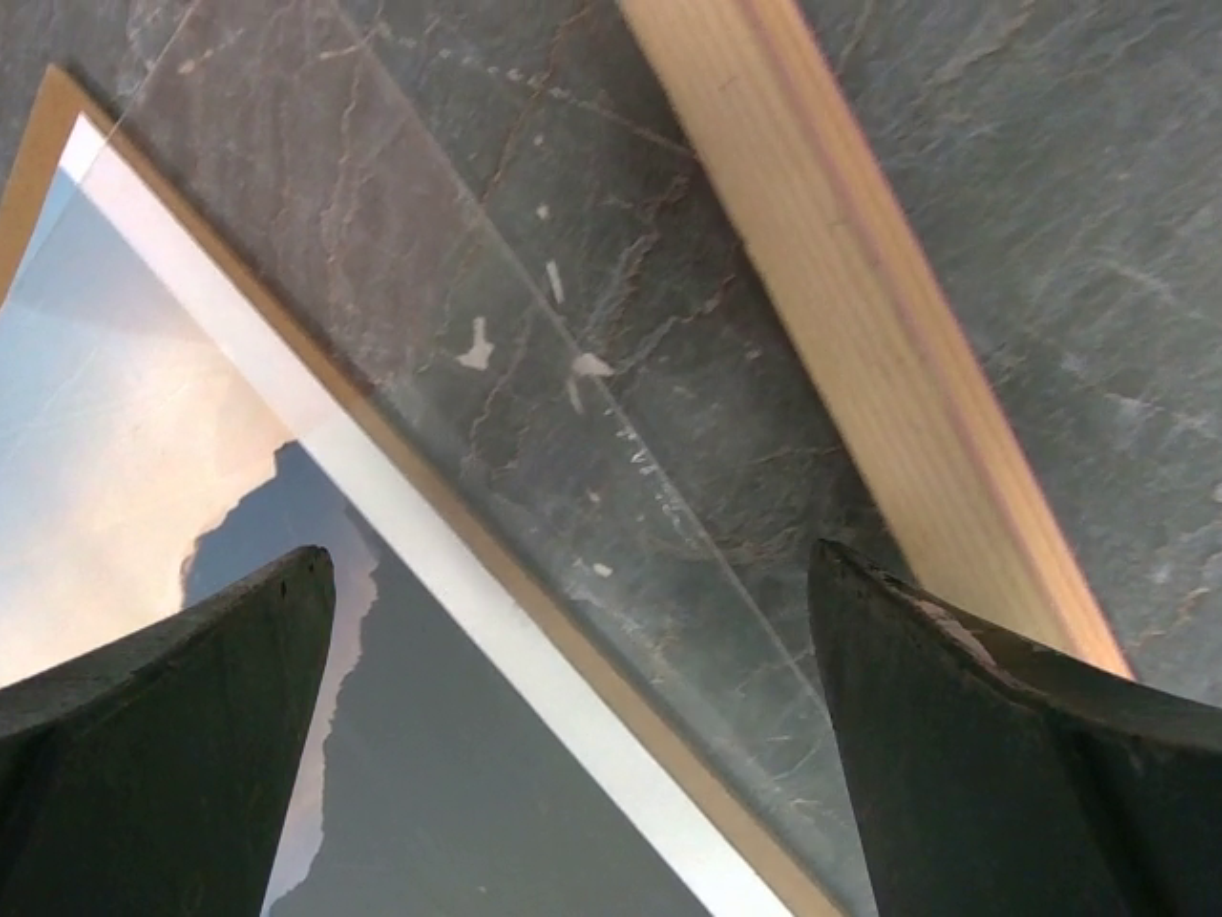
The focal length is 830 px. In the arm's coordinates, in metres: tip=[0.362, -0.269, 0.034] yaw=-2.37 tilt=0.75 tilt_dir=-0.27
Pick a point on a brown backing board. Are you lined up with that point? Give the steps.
Brown backing board: pixel (730, 48)
Where the gripper would land if it went straight down: (612, 529)
Gap right in the picture ≈ 0.023 m
Gap up in the picture ≈ 0.087 m
Picture right, in the arm's axes = (cos(yaw), sin(yaw)) = (cos(-2.37), sin(-2.37)) = (-0.717, -0.697)
Picture up, in the arm's axes = (-sin(yaw), cos(yaw)) = (0.697, -0.717)
Move = gap right · picture right + gap up · picture up = 0.023 · (-0.717, -0.697) + 0.087 · (0.697, -0.717) = (0.044, -0.078) m
Goal = tip + move = (0.362, -0.269) + (0.044, -0.078) = (0.406, -0.347) m
Length of the move = √(0.044² + (-0.078)²) = 0.090 m
Lined up (within 0.02 m)? 0.090 ≥ 0.02, so no
